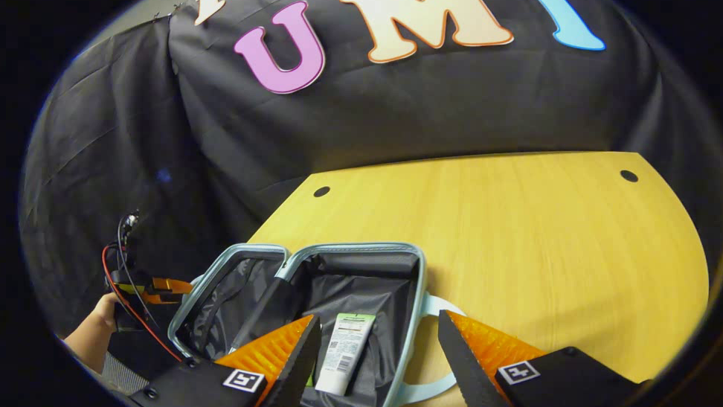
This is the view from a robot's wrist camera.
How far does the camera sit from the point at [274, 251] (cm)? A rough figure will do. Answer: approximately 44 centimeters
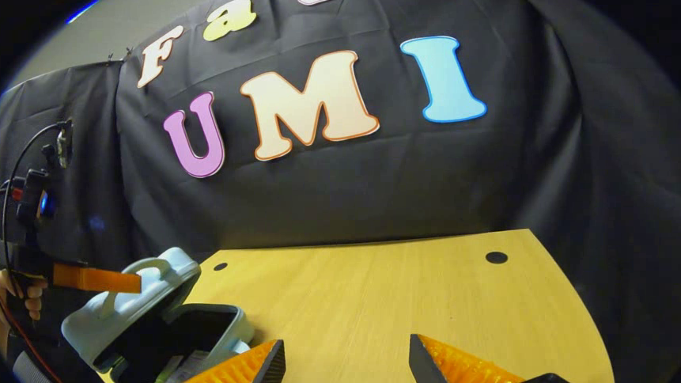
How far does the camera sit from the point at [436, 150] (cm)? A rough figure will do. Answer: approximately 62 centimeters
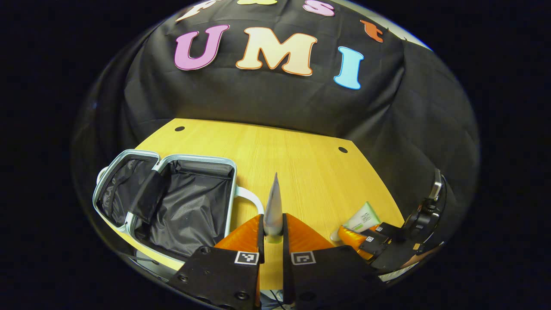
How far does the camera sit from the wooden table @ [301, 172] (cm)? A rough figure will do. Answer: approximately 45 centimeters
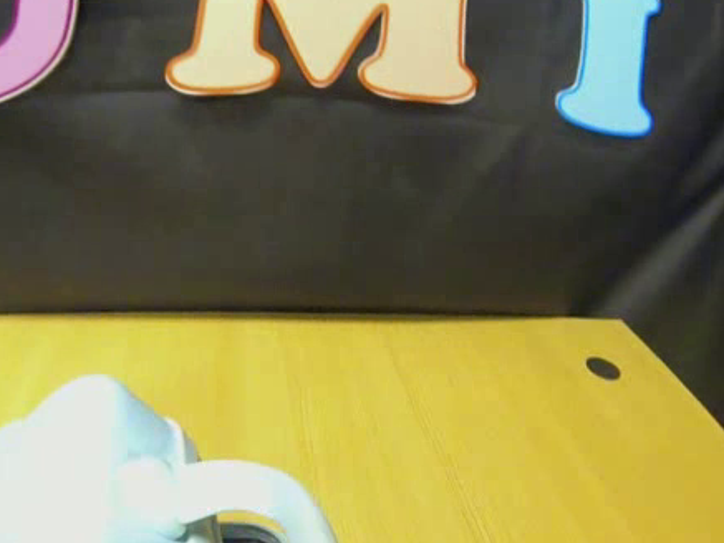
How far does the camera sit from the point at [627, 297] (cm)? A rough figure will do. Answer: approximately 80 centimeters
